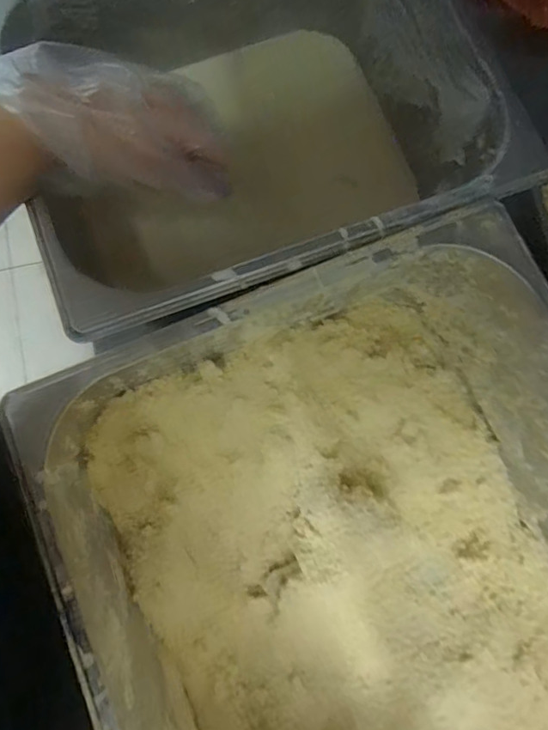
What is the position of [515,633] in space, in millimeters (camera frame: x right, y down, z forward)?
(172, 191, 417)

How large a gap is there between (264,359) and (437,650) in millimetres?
251

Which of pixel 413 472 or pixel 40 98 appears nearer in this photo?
pixel 40 98

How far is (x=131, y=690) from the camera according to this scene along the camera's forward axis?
0.28 meters

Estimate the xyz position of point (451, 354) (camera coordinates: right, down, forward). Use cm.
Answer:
(13.3, -1.2, 40.3)

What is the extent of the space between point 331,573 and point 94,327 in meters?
0.24

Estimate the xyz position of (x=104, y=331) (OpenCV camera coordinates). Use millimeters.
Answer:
(-99, -21, 276)

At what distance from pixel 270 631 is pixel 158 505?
128 millimetres

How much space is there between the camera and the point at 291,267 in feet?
0.97

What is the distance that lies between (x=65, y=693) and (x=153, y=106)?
1.218ft

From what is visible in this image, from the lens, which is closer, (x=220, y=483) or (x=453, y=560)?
(x=220, y=483)

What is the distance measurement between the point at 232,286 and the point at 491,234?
0.521ft

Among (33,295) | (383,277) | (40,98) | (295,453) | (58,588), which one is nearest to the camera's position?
(40,98)

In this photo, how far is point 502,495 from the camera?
1.357 feet

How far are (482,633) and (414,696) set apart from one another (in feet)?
0.22

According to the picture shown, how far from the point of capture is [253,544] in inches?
14.87

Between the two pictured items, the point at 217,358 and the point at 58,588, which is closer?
the point at 58,588

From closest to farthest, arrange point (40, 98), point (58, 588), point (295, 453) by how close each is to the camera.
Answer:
point (40, 98), point (58, 588), point (295, 453)

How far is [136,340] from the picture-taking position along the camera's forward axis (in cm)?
27.8

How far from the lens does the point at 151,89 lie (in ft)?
0.87

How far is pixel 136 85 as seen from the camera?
0.26 meters

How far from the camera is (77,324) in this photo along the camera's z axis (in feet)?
0.89

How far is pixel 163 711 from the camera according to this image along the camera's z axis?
31.6cm
